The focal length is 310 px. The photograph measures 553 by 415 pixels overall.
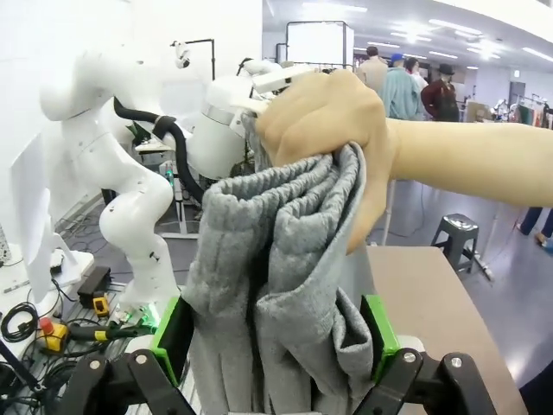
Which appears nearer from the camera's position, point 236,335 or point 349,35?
point 236,335

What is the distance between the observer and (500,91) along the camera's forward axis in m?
5.053

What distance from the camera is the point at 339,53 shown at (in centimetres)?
415.7

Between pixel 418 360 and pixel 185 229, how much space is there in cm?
305.1

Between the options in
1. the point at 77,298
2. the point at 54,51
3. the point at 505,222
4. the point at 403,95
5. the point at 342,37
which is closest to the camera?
the point at 77,298

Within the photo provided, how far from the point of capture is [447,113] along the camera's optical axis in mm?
3413

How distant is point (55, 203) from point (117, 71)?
2.853 metres

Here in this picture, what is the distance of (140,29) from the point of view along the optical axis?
3451mm

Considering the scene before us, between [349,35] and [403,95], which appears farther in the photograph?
[349,35]

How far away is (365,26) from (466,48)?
2164 mm

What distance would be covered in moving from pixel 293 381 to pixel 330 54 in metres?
4.834

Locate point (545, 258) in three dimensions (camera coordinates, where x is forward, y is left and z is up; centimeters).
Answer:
(222.8, -263.8, -41.4)

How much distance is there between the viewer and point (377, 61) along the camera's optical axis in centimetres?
371.9

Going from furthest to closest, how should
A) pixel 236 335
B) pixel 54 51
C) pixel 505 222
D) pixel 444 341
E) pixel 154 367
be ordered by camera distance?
1. pixel 505 222
2. pixel 54 51
3. pixel 444 341
4. pixel 236 335
5. pixel 154 367

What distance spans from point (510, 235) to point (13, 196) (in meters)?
3.722

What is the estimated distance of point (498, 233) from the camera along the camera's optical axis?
2689mm

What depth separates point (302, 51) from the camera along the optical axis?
4.313m

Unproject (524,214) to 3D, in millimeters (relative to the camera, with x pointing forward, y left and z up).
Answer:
(3070, -3118, 13)

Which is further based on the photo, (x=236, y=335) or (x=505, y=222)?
(x=505, y=222)

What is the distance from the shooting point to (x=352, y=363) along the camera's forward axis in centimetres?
10.2

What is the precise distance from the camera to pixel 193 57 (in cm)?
239.2

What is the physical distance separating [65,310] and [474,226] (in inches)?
97.44

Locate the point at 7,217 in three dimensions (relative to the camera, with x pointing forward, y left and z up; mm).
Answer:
(1835, 2157, -13)
